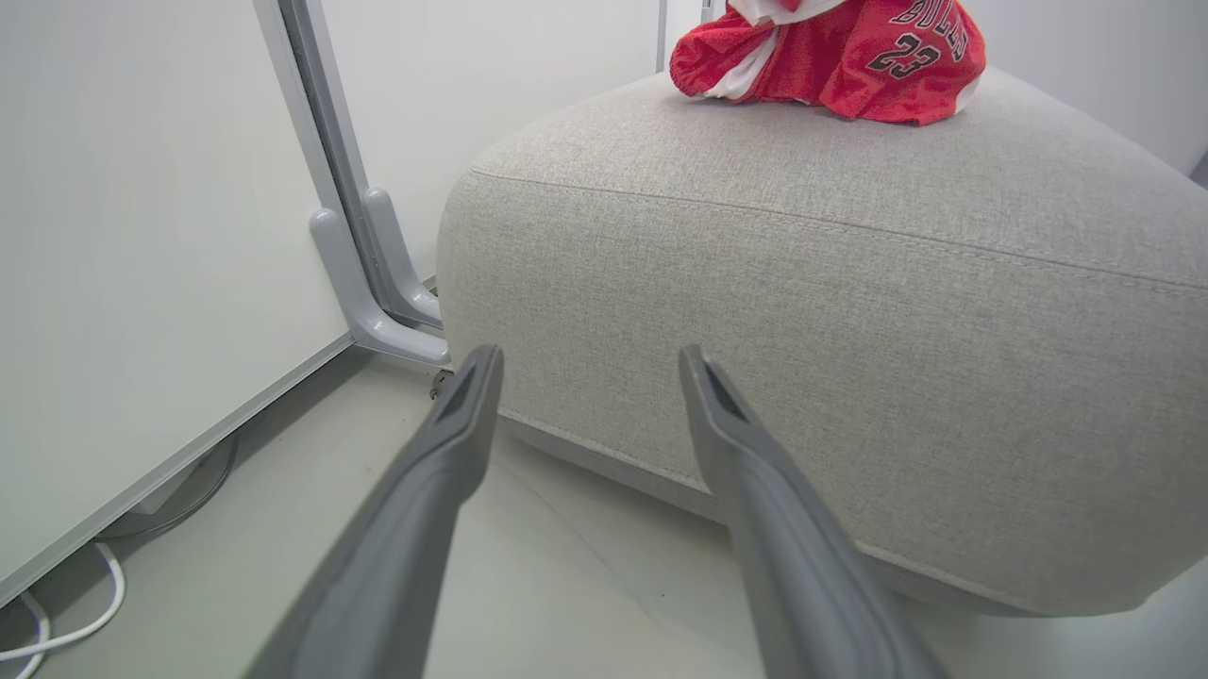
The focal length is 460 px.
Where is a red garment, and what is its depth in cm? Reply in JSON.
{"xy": [879, 59], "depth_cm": 29.1}
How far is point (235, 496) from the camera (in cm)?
49.6
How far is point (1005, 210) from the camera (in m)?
0.228
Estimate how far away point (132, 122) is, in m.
0.359
